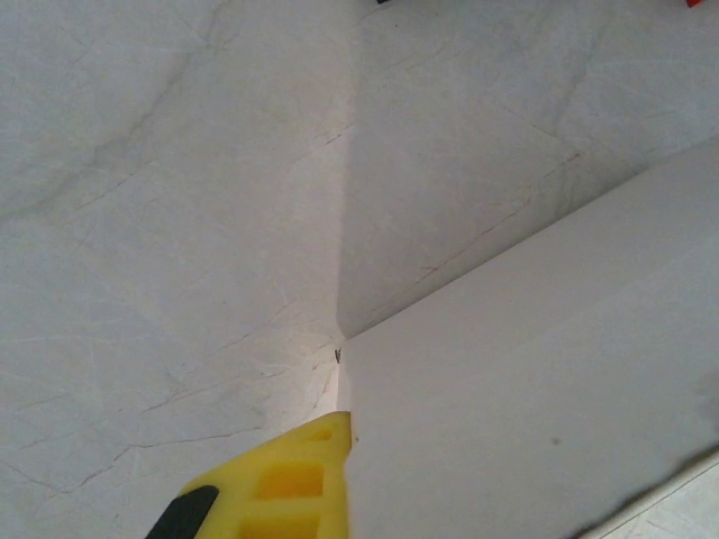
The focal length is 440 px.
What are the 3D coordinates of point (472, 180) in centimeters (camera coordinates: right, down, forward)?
(6.0, -4.5, 22.1)

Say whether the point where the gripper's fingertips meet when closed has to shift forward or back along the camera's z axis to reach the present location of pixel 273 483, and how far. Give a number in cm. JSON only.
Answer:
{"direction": "back", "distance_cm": 2.2}

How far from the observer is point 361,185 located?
214 millimetres

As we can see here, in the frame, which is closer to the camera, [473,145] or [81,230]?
[81,230]

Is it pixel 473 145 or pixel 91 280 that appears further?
pixel 473 145

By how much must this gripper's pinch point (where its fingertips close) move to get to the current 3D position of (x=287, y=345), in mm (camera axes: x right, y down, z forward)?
(-32, 0, 119)

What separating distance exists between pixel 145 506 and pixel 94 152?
16.6 centimetres

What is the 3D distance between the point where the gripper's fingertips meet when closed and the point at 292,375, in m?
0.124

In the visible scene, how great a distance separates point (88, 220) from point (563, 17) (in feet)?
0.834

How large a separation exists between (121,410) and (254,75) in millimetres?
168

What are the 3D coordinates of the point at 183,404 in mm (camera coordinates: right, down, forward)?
(-80, 63, 206)

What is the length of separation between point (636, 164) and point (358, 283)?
0.161 metres

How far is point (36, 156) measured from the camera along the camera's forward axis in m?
0.196

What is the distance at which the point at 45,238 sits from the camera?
0.197 metres

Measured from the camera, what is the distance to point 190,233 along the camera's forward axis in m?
0.205

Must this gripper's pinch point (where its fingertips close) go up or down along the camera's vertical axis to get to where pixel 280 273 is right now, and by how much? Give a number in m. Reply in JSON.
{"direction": "up", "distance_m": 0.034}

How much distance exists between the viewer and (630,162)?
231mm

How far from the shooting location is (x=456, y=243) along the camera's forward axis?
8.68 inches

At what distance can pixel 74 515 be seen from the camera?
0.201 metres

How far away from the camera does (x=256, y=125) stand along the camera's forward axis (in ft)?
0.680

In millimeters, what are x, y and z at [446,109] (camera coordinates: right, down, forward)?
(46, -80, 218)

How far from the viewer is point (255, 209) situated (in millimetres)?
208

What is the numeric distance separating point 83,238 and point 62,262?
14mm

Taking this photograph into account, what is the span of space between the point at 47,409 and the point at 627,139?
315 millimetres
